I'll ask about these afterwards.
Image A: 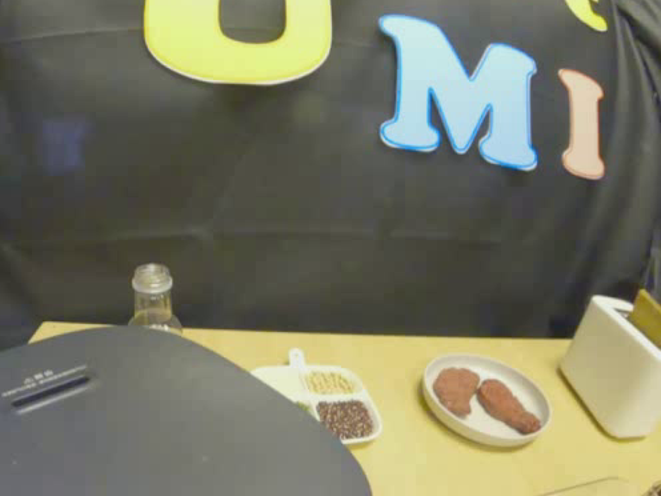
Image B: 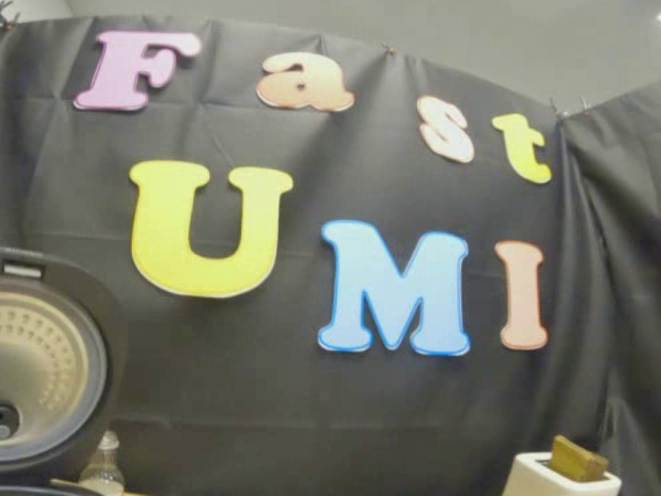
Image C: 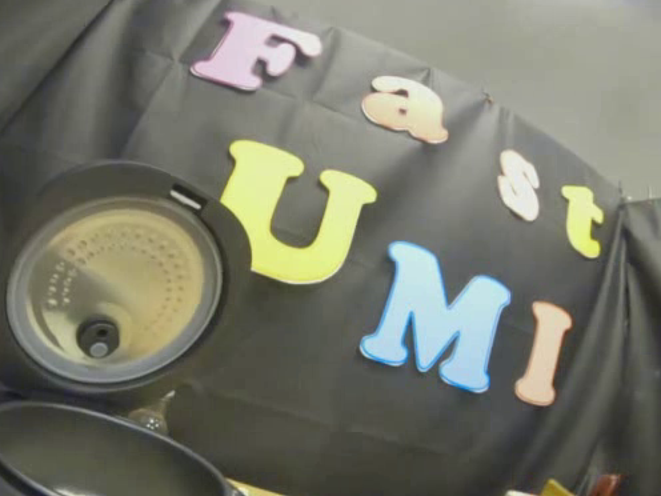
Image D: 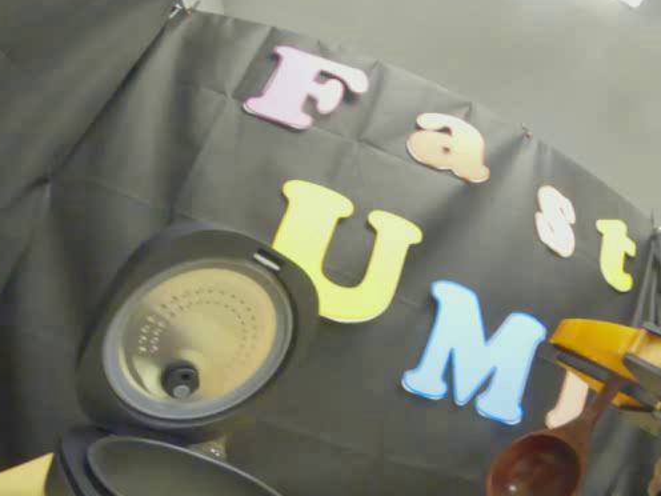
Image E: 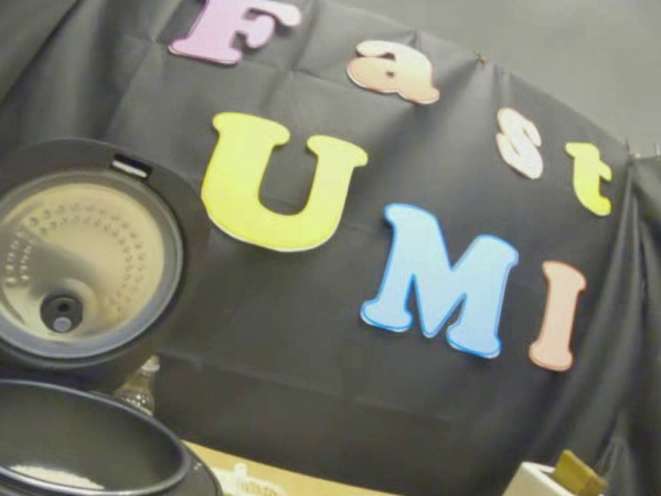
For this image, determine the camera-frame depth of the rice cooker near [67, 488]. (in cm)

approximately 15.8 centimeters

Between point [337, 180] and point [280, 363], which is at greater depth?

point [337, 180]

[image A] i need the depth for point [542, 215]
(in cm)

approximately 92.7 centimeters

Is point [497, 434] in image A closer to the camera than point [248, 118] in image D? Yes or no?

yes

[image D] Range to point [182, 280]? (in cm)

approximately 37.0 centimeters

